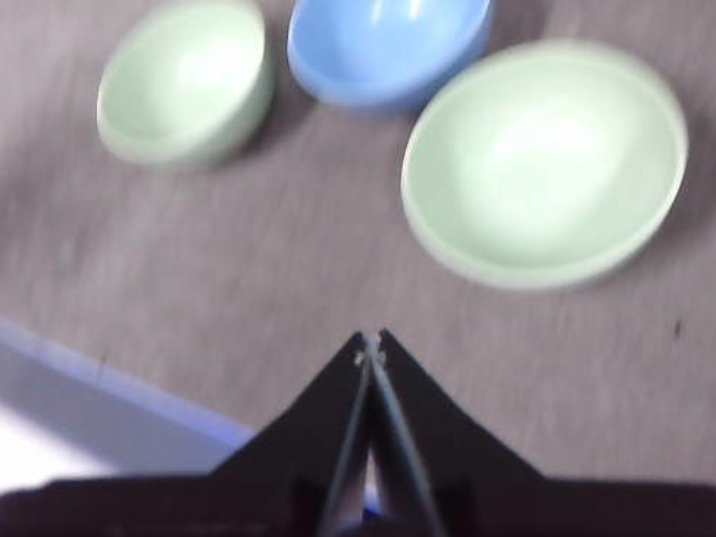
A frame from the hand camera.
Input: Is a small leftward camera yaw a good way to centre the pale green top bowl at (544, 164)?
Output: no
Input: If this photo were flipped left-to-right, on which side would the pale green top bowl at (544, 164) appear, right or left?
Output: left
